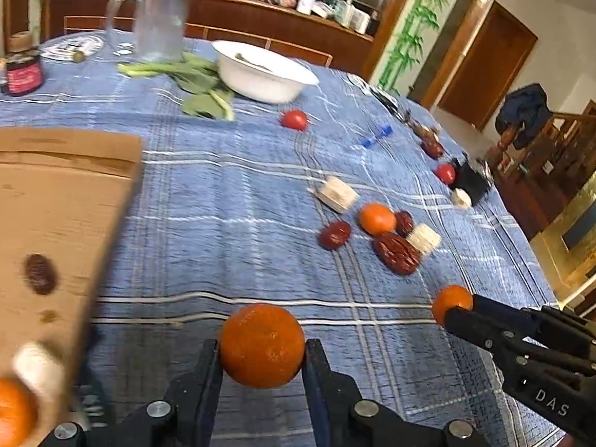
nearer to lens (the cardboard box / the tangerine) - The tangerine.
the tangerine real width - 3 cm.
